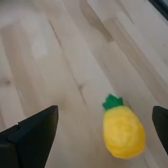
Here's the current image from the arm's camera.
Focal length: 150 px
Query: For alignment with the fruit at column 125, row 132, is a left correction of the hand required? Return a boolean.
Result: false
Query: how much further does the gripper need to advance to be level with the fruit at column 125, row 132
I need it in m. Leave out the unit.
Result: 0.03
